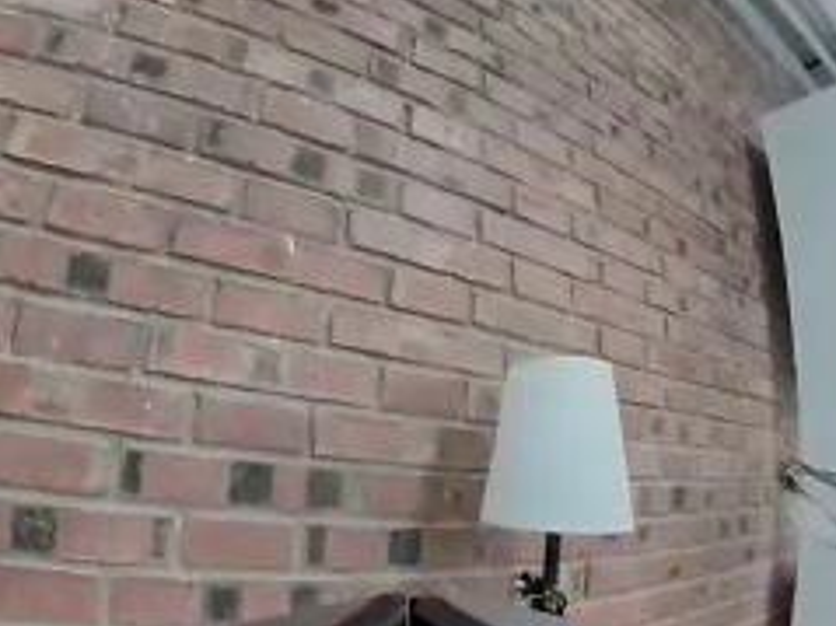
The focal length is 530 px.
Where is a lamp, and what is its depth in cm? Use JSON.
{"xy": [554, 463], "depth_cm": 47.8}
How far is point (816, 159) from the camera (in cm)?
100.4
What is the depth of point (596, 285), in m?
0.783
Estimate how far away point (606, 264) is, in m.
0.803
